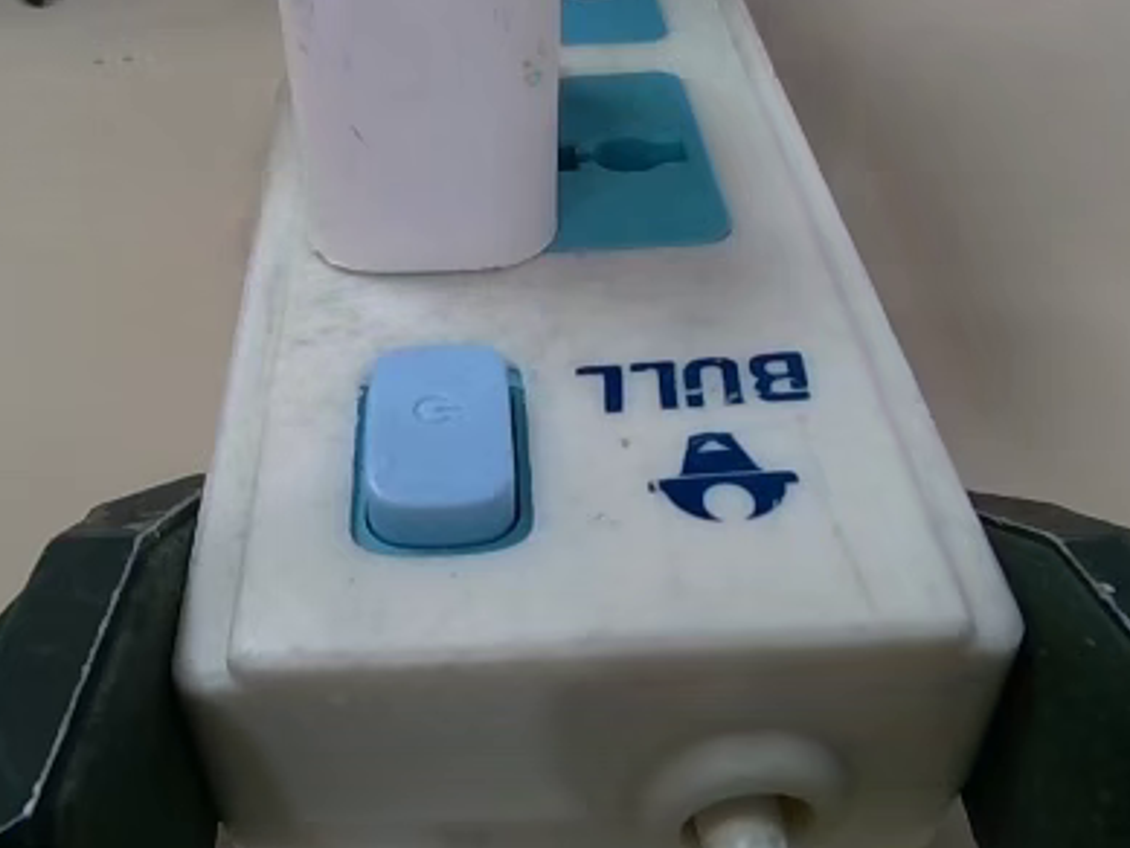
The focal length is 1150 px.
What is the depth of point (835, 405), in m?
0.09
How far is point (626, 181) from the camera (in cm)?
10.9
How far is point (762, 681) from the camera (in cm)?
7.3
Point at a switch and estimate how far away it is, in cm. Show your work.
Location: (440, 469)
Edges: (361, 447), (515, 447)
Span in pixels = 515 - 361 = 154 px
True span ~ 1.1 cm
Depth = focal length * true span / span in pixels = 1150 * 1.1 / 154 = 8.2 cm
